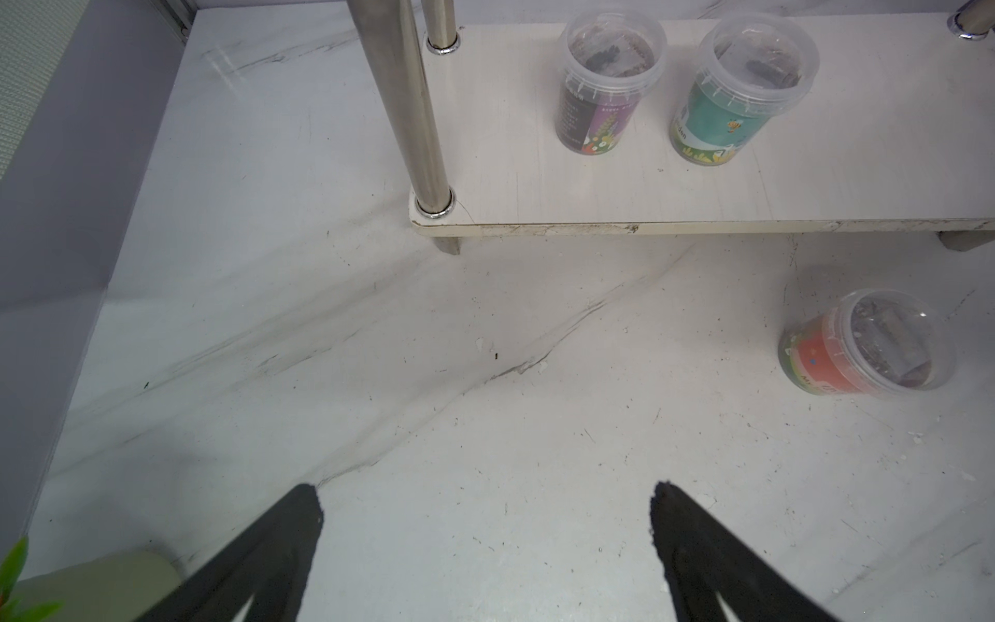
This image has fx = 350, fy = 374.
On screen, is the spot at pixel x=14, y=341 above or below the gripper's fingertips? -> In the frame, the spot at pixel x=14, y=341 is above the gripper's fingertips.
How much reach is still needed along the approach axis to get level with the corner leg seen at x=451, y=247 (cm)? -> Close to 24.3 centimetres.
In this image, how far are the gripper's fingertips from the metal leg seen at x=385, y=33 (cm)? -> roughly 16.7 centimetres
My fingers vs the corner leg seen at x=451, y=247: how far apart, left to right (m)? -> That's 0.035 metres left.
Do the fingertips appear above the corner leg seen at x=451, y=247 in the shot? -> No.
